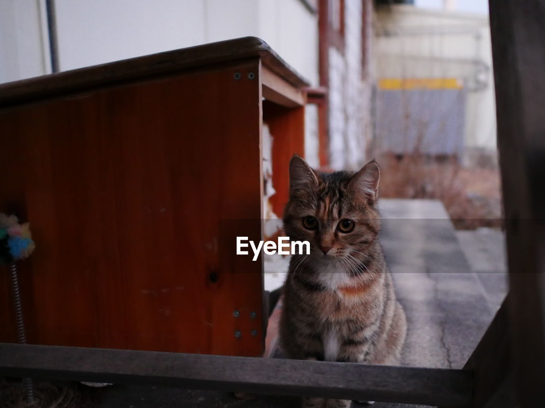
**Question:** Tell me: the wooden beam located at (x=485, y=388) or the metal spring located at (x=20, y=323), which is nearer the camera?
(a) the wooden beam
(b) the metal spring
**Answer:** (a) the wooden beam

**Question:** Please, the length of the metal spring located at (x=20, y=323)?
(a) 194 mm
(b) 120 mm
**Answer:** (a) 194 mm

